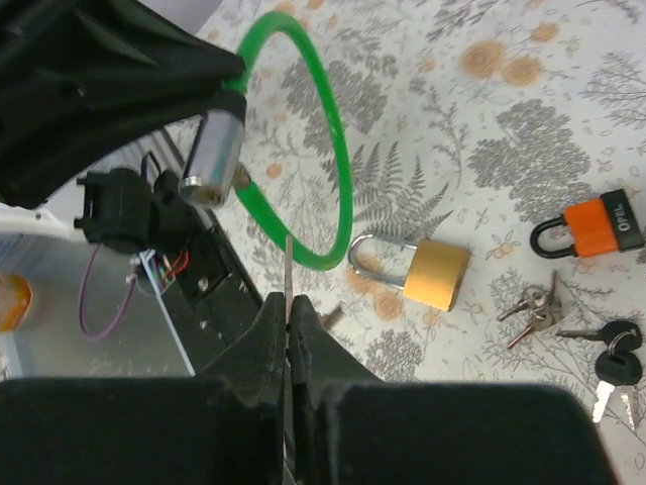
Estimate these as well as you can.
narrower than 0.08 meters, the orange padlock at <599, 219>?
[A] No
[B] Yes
[B] Yes
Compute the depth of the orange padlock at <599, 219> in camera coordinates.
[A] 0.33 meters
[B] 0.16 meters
[A] 0.33 meters
